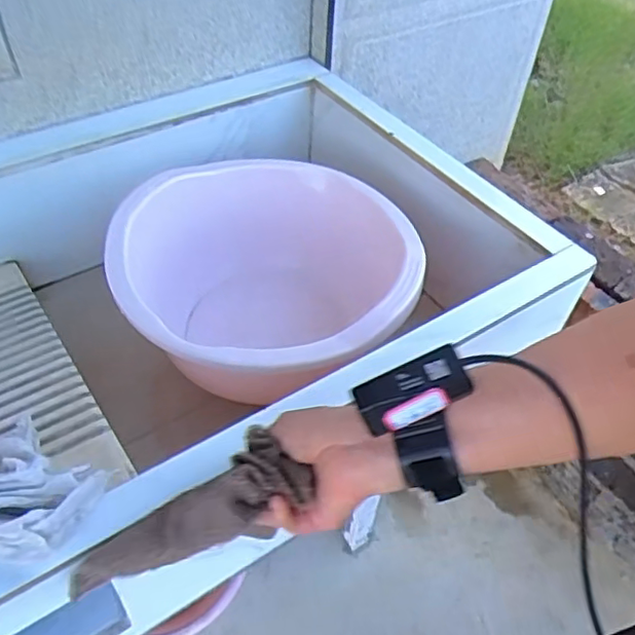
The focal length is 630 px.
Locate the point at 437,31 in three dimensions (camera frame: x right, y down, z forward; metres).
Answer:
(0.198, -0.473, 1.040)

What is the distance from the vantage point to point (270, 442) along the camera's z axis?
0.455 meters

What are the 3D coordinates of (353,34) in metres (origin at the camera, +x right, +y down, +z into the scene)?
(0.055, -0.423, 0.941)

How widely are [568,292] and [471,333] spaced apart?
14.7 centimetres

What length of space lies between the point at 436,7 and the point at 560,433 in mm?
845

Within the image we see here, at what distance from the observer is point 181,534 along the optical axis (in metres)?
0.410

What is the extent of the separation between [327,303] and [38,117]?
1.473 ft

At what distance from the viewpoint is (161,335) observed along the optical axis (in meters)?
0.625

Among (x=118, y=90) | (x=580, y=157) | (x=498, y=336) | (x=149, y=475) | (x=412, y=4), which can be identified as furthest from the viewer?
(x=580, y=157)

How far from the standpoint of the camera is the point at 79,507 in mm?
443

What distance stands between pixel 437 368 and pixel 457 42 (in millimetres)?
882

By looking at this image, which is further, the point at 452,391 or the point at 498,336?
the point at 498,336

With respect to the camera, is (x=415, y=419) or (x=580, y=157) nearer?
(x=415, y=419)

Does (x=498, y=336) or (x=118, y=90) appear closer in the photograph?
(x=498, y=336)

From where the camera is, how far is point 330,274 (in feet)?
2.929

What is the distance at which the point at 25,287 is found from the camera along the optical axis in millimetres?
764

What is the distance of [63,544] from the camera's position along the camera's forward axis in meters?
0.434

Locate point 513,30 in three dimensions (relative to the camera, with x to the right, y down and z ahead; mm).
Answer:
(355, -521, 1143)

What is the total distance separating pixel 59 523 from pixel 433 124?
0.976m

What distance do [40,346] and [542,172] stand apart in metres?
2.402

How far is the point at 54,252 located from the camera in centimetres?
85.1

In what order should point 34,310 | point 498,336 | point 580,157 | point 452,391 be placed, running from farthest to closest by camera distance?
point 580,157
point 34,310
point 498,336
point 452,391

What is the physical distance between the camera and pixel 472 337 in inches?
24.14
